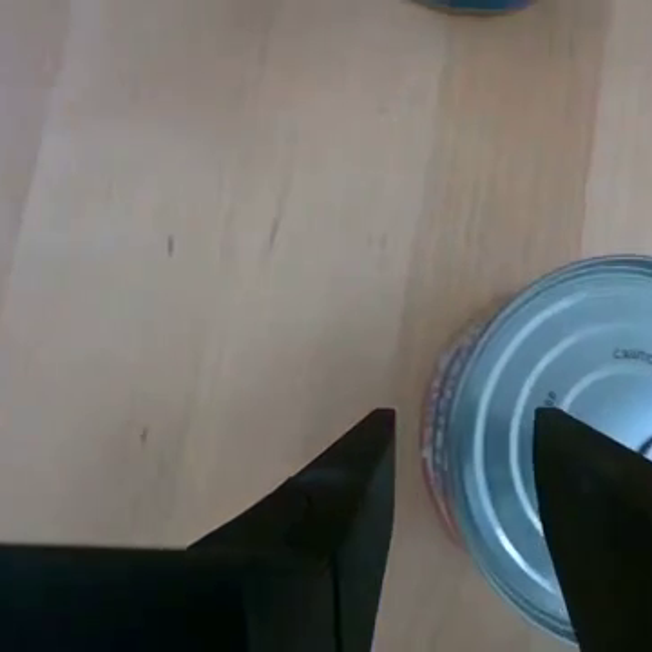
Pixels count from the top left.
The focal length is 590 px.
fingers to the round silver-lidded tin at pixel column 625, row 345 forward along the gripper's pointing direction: 2.8 cm
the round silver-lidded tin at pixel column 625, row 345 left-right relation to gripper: right
